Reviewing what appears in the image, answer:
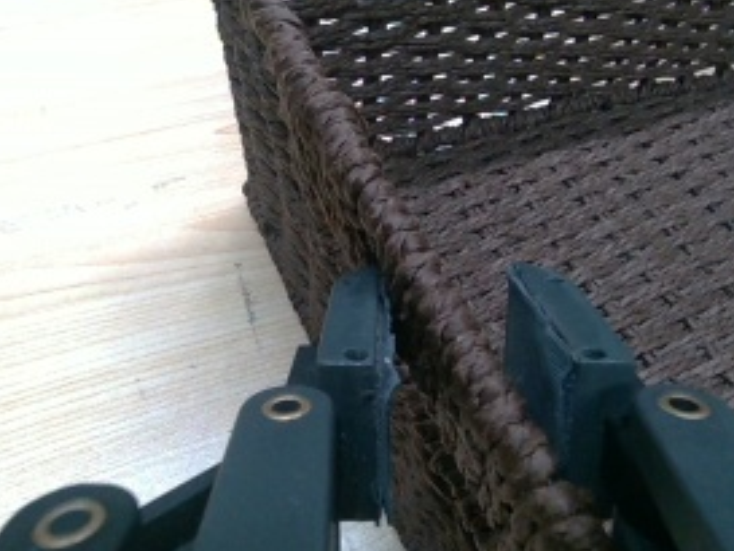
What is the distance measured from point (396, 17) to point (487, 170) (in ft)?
0.262

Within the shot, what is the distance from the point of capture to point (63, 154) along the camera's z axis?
10.75 inches

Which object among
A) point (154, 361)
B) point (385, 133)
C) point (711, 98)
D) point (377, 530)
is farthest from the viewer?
point (711, 98)

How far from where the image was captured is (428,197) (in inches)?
9.86

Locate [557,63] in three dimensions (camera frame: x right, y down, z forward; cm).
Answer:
(8.6, -9.6, 26.0)

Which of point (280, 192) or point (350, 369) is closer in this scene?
point (350, 369)

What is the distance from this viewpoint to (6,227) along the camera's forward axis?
0.247 m

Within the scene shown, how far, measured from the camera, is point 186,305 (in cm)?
22.6

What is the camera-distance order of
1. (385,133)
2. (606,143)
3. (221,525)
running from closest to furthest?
(221,525) < (385,133) < (606,143)

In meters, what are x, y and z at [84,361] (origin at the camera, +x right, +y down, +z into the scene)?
(-0.101, 0.031, 0.211)

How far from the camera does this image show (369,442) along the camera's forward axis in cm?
7.7

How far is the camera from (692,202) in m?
0.257

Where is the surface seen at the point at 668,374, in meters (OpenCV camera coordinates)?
(0.107, 0.036, 0.203)

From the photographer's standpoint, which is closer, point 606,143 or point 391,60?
point 391,60

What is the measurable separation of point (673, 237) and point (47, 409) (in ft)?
0.824

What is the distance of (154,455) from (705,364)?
19.5 centimetres

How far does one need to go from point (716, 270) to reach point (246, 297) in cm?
19.2

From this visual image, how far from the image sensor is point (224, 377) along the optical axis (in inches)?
8.21

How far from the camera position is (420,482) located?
0.120 metres

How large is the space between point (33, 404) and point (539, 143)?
0.762ft

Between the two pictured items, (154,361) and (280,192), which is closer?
(280,192)

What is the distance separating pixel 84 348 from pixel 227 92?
0.500 ft

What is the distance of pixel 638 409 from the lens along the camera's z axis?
0.226 ft
